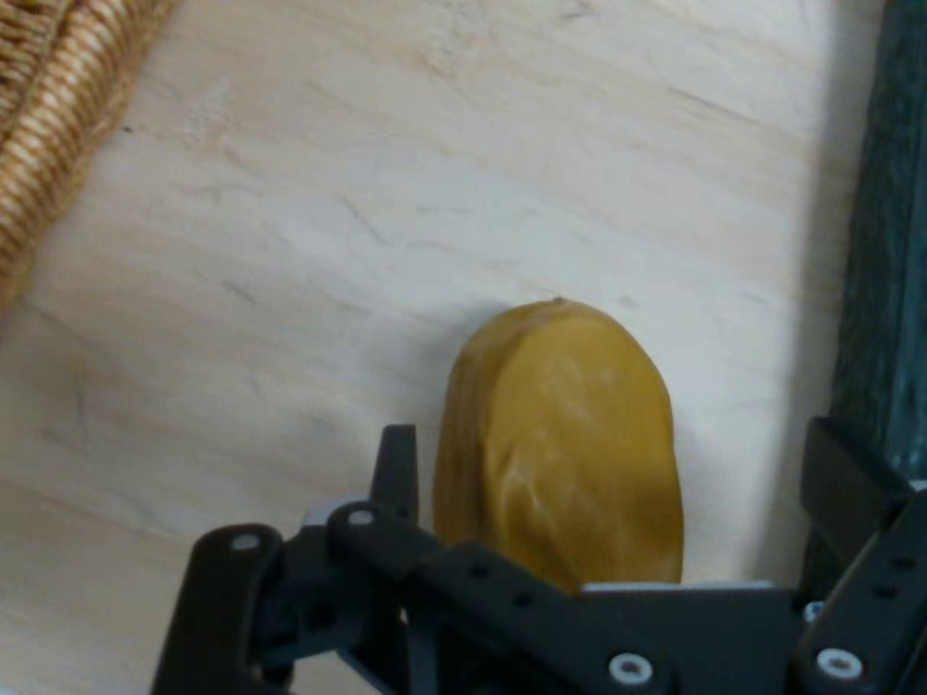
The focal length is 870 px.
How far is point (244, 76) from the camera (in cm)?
24.6
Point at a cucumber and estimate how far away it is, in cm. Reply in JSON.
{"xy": [881, 246], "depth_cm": 23.4}
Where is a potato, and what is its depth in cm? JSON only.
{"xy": [562, 440], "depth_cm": 18.4}
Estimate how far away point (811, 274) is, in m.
0.255
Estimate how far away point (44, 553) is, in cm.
21.4
